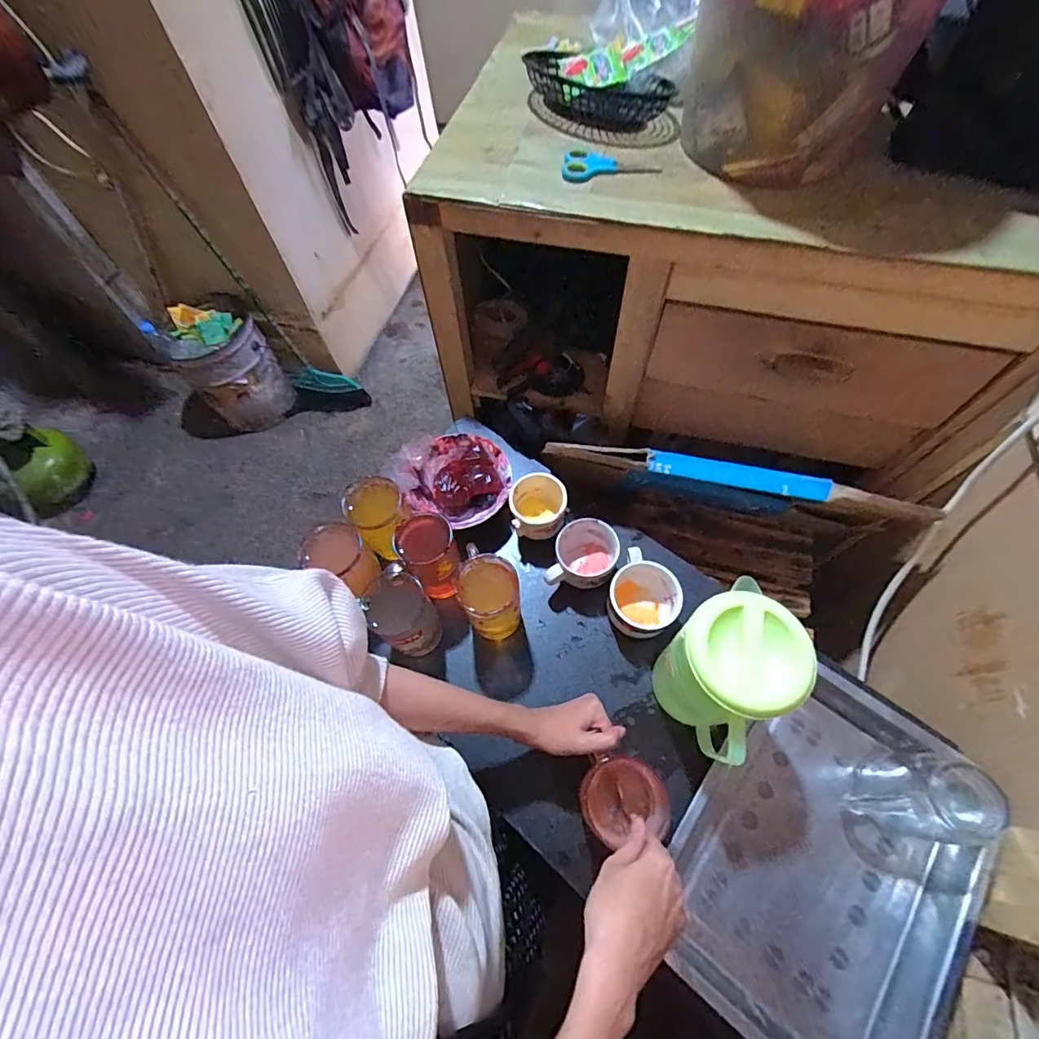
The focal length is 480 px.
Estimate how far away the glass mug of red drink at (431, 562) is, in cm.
61.8
